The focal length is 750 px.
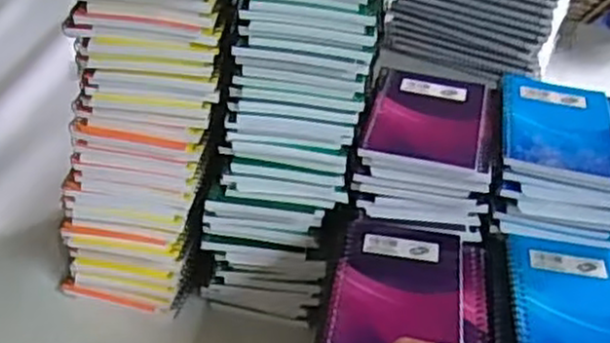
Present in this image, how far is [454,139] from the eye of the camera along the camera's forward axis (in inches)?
20.82

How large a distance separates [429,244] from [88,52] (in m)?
0.261

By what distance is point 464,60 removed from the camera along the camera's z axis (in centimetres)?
100.9

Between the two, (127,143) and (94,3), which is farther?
(127,143)

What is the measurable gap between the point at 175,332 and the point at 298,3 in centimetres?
27.3

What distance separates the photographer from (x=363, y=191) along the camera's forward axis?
1.759 ft

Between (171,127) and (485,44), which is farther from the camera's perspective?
(485,44)

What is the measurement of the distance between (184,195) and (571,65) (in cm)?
73.6

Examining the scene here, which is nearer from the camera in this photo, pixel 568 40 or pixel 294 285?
pixel 294 285

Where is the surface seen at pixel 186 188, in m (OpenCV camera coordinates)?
(-0.085, 0.012, 0.538)

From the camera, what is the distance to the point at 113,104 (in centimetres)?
51.4

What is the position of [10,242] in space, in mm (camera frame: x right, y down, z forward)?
(-255, 61, 650)

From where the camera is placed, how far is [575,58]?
108.8 cm

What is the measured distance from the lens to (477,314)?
47.5 centimetres

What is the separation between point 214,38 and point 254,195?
126mm

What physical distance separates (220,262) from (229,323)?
49mm

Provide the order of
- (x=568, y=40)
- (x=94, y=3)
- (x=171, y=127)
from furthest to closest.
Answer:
(x=568, y=40), (x=171, y=127), (x=94, y=3)

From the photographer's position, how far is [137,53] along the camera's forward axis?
48.6cm

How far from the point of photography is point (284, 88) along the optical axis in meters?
0.500

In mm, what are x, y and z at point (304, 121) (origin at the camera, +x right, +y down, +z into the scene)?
(0, -34, 514)

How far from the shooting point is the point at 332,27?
478 mm

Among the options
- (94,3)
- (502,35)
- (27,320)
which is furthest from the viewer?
(502,35)

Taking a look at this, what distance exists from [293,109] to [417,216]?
12.1cm
